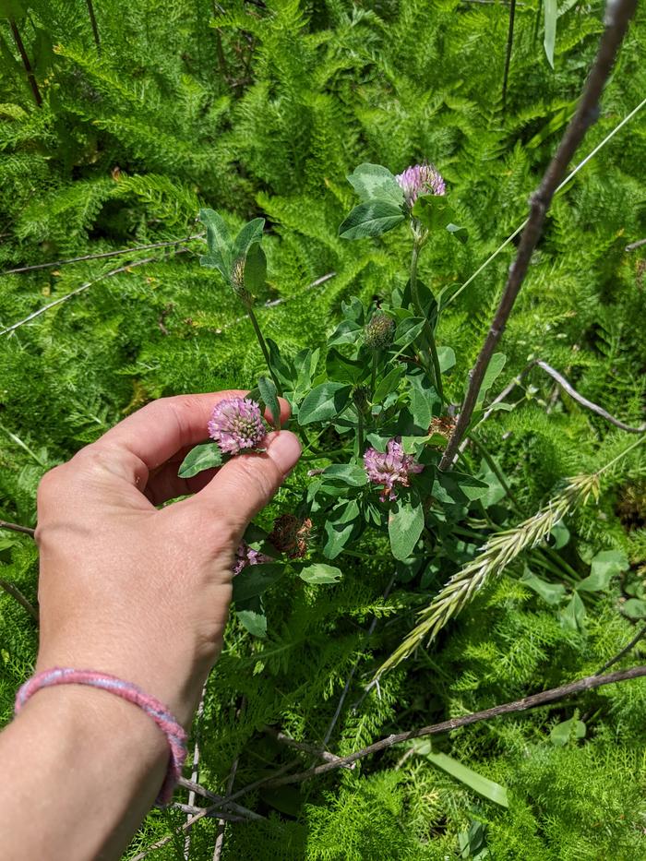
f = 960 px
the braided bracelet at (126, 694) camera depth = 35 cm.
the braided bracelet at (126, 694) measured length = 6 cm.
